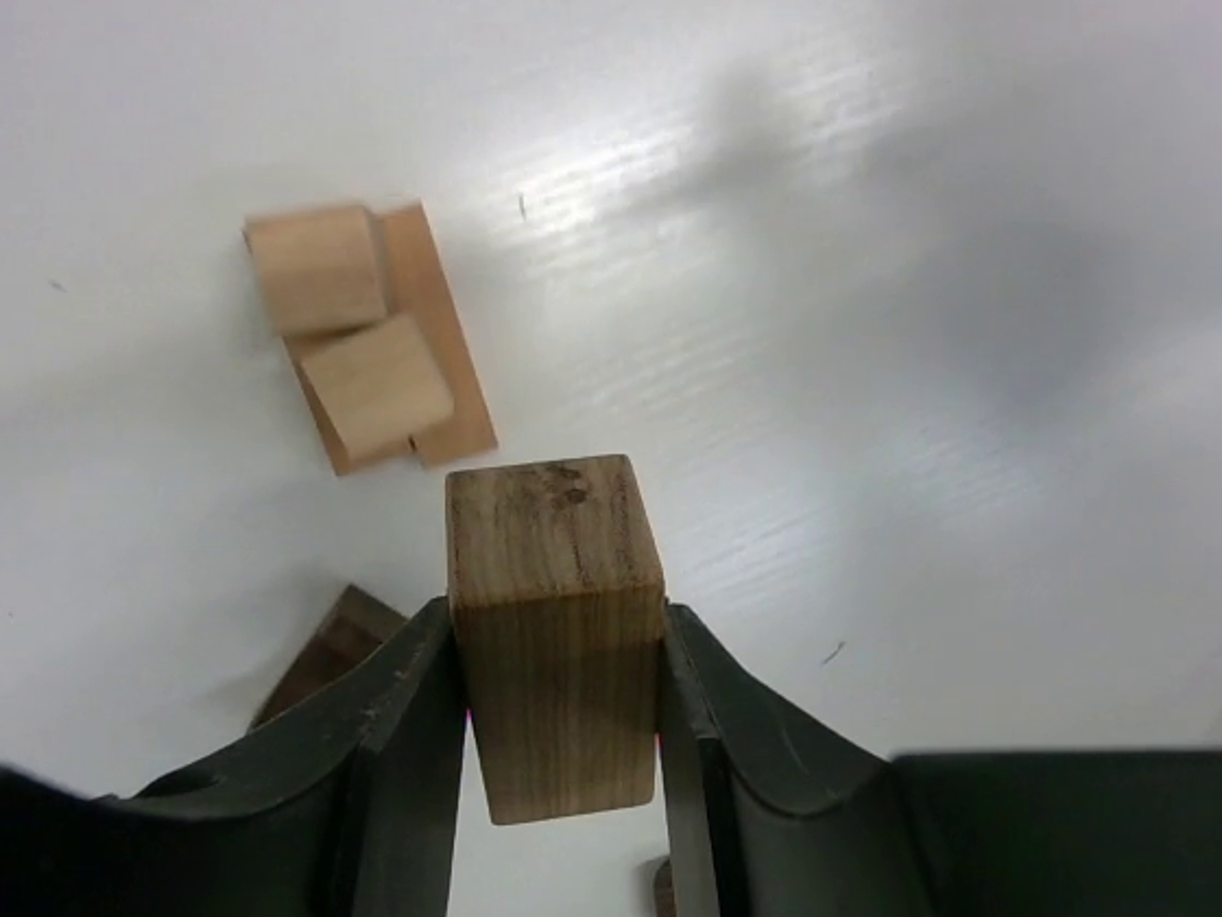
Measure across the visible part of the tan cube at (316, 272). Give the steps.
Real size ≈ 3.0 cm
Edges: (259, 282), (384, 261)
Apparent size = √((384 − 259)² + (282 − 261)²) = 127 px
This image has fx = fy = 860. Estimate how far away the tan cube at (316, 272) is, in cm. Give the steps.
Depth = focal length × real size / apparent size = 860 × 3.0 / 127 = 20.3 cm
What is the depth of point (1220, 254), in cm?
29.4
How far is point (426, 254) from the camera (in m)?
0.245
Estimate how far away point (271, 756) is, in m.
0.080
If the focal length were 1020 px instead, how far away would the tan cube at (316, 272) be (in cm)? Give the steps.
Depth = focal length × real size / apparent size = 1020 × 3.0 / 127 = 24.1 cm
